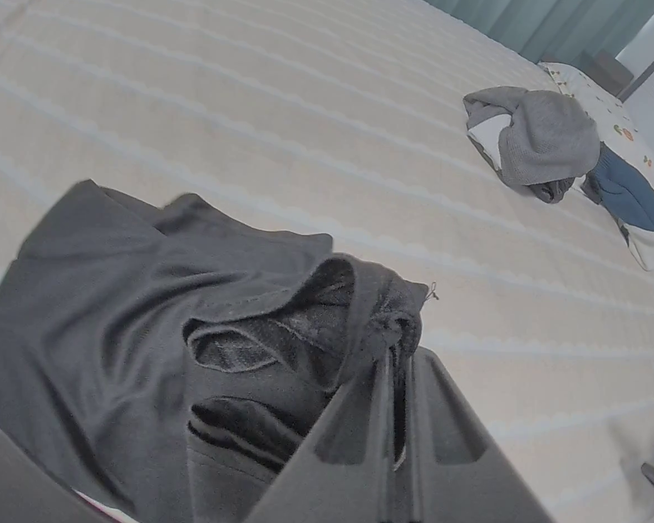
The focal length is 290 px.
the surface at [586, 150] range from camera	283 millimetres
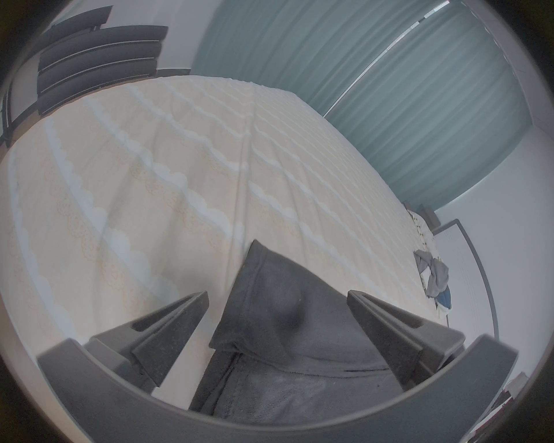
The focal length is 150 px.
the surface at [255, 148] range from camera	225 millimetres
